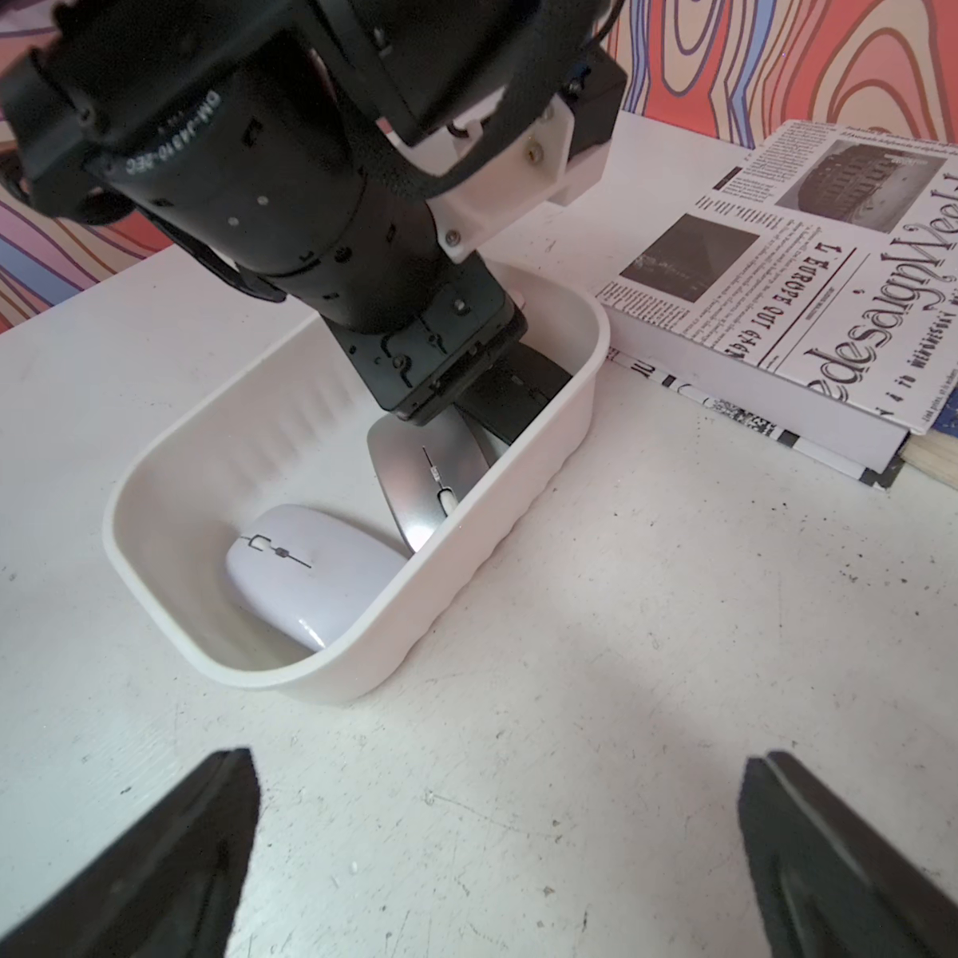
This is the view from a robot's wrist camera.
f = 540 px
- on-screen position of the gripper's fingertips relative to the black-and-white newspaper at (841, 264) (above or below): below
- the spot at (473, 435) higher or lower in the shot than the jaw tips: higher
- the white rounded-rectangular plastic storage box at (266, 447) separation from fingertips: 0.29 metres
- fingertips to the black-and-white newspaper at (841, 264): 0.19 metres to the right, 0.05 metres up, 0.27 metres forward
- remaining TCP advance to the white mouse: 0.15 metres
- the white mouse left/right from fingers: 0.10 metres to the left
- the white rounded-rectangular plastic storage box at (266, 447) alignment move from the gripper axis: 0.15 metres to the left, 0.04 metres down
